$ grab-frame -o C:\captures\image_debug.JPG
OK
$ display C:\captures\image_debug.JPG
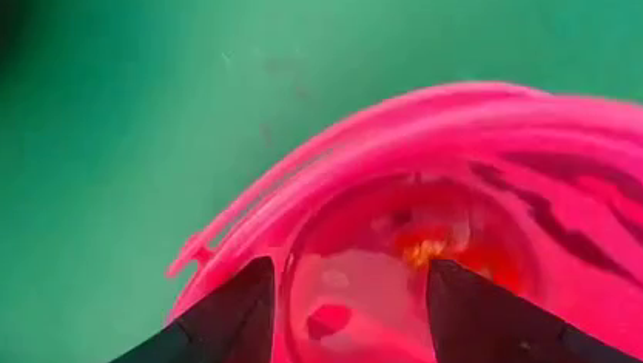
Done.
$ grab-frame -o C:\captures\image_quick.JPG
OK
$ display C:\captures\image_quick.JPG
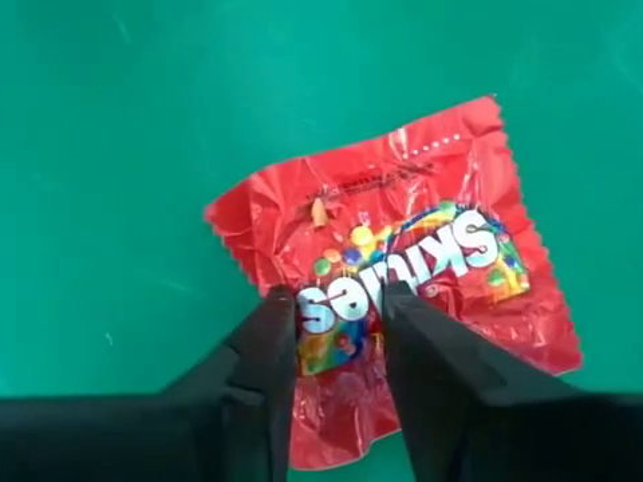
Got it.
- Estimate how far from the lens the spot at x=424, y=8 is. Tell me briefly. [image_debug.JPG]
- Approximately 199 mm.
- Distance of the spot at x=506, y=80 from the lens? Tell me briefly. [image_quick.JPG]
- It's about 118 mm away.
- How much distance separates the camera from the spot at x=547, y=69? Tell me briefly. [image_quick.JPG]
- Depth: 120 mm.
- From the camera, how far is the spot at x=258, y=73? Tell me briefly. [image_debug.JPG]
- Its depth is about 198 mm.
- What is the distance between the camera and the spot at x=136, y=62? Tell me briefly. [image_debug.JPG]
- The camera is 196 mm from the spot at x=136, y=62.
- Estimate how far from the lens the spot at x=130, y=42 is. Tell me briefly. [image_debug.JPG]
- 196 mm, roughly.
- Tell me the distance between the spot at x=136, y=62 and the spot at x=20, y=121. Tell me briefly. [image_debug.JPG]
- Somewhere around 54 mm.
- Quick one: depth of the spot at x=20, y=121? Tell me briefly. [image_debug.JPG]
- Maybe 197 mm.
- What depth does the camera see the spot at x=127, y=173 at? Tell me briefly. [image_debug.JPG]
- 200 mm, roughly.
